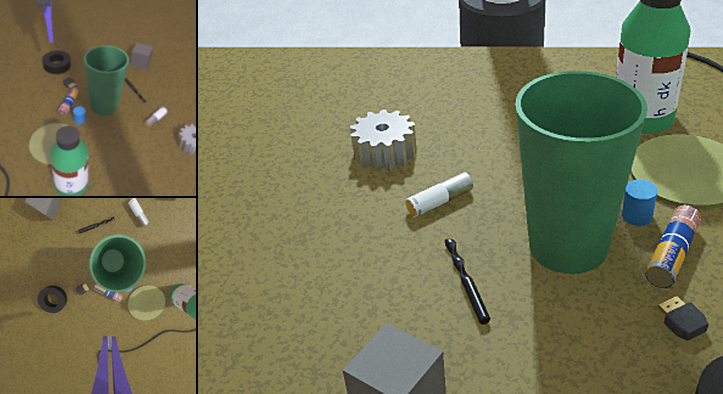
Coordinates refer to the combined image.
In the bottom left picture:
Prompt: Looking at this photo, what's the depth of the point at <63, 368>?
Response: Estimated at 0.378 m.

Prompt: camera to the plug @ <82, 289> distance pls
Response: Around 0.295 m.

Prompt: Calculate the distance from the point at <188, 238> to the point at <23, 326>.
Response: About 0.425 m, straight-line.

Prompt: Depth estimate for the coaster @ <146, 302>, please.
Response: The coaster @ <146, 302> sits about 0.303 m away.

Prompt: What's the camera-distance offset of the point at <49, 371> beyond the cup @ <117, 263>?
Response: 0.105 m.

Prompt: Based on this photo, what's the distance between the plug @ <82, 289> and the battery @ <109, 294>?
Response: I get 0.061 m.

Prompt: Camera distance of the point at <158, 368>?
Response: Close to 0.364 m.

Prompt: What's the range from the camera to the battery @ <109, 294>?
Response: That's 0.286 m.

